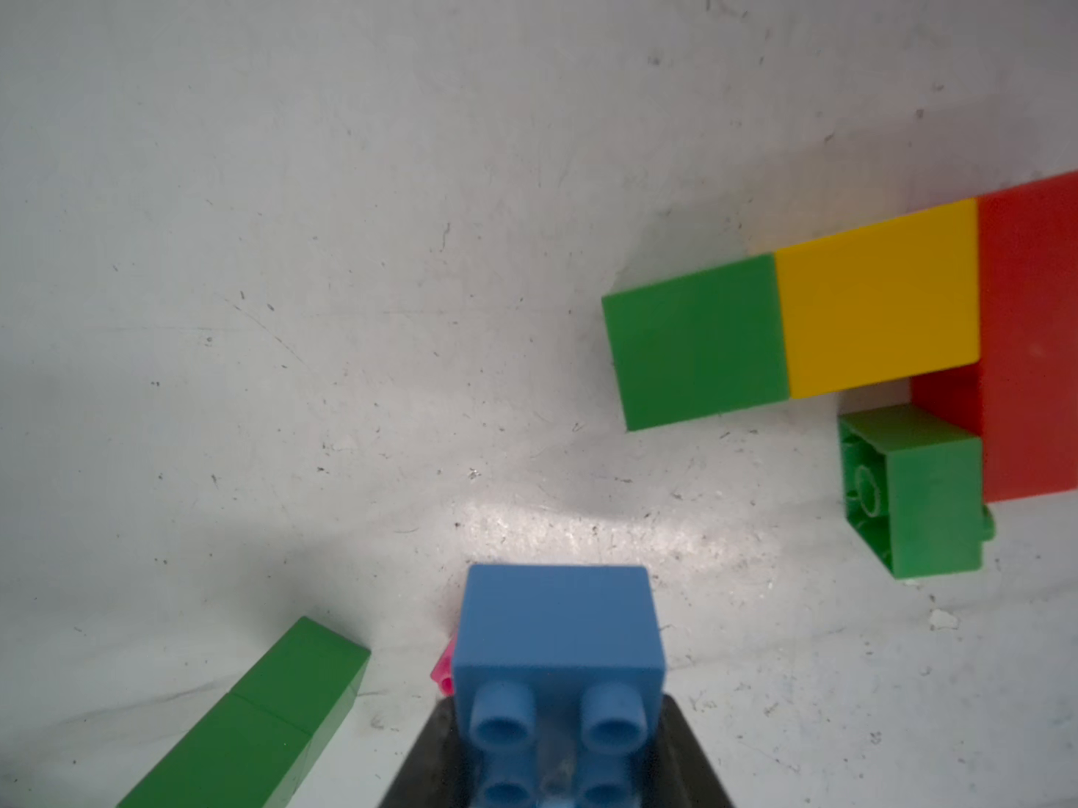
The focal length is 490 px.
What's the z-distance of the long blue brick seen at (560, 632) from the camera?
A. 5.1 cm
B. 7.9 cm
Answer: B. 7.9 cm
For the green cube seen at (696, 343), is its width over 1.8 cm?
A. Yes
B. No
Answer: A. Yes
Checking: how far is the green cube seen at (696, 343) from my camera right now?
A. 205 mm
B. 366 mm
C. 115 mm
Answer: C. 115 mm
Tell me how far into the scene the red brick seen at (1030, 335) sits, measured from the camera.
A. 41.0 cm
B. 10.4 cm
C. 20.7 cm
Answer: B. 10.4 cm
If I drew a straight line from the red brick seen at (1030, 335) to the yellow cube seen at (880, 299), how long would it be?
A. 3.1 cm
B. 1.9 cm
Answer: A. 3.1 cm
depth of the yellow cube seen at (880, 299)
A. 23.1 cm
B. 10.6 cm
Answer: B. 10.6 cm
